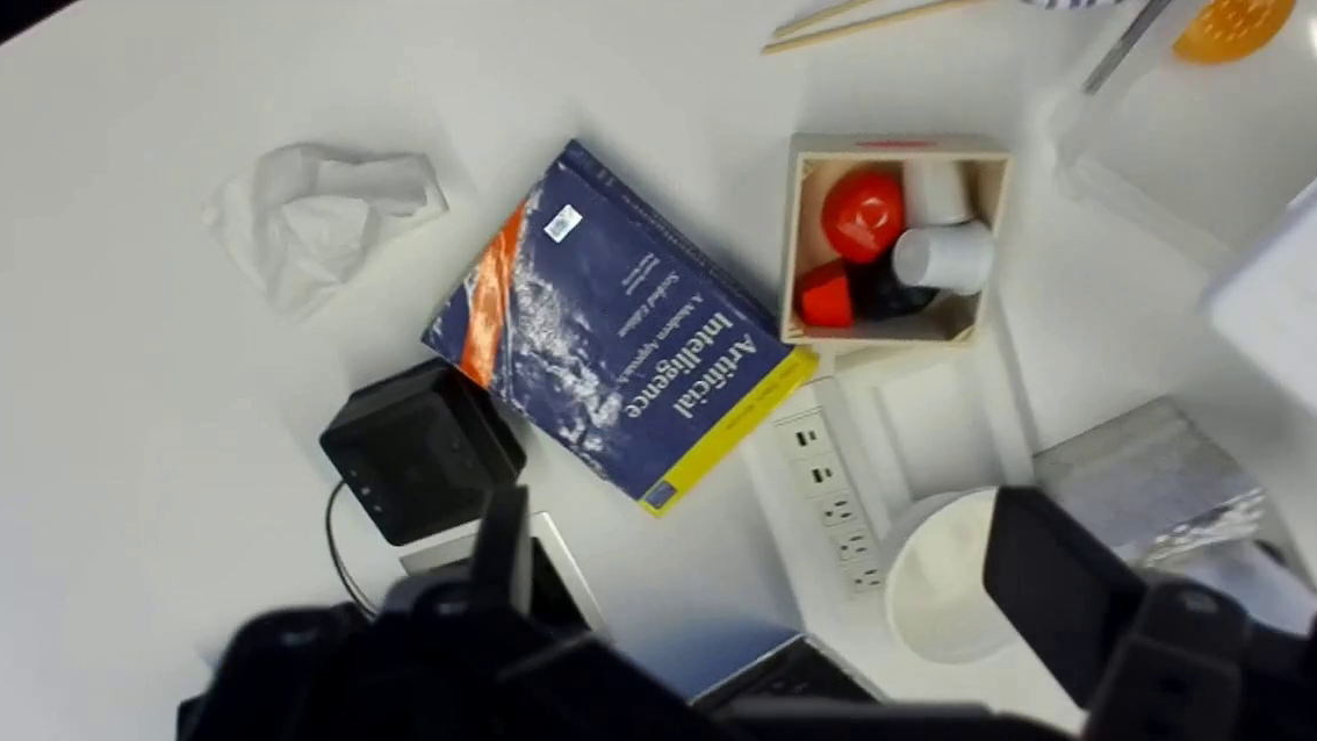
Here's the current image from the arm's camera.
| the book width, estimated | 25.3 centimeters |
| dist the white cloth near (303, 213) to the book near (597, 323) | 24.3 centimeters |
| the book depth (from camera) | 66.1 centimeters |
